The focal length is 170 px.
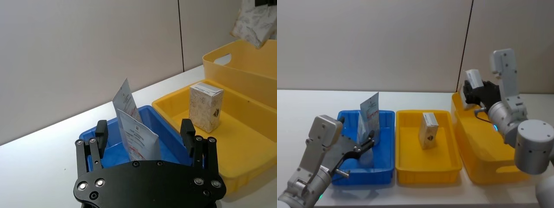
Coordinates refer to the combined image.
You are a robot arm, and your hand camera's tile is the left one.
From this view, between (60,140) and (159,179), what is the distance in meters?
0.434

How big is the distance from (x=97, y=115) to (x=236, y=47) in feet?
1.576

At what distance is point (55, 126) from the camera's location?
53.2 centimetres

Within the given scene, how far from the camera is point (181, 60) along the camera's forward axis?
64.8 centimetres

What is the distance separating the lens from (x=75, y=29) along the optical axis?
1.492ft

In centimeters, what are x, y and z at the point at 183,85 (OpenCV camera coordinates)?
(15.7, -6.5, 59.2)

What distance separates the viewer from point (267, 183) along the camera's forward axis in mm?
285

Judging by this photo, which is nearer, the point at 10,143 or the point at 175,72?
the point at 10,143

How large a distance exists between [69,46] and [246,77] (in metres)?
0.443

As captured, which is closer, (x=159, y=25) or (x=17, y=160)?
(x=17, y=160)

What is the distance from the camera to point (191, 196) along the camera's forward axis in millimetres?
99

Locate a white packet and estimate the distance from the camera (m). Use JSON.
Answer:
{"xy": [126, 97], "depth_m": 0.262}

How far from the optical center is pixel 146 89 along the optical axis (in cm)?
61.1

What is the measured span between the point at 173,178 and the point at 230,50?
1.742 feet

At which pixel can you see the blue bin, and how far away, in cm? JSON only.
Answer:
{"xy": [169, 135], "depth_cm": 33.5}

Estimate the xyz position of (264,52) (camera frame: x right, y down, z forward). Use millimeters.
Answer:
(368, -150, 490)

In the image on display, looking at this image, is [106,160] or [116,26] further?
[116,26]

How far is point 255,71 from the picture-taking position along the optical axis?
1.739 ft

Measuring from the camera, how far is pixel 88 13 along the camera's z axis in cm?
45.1
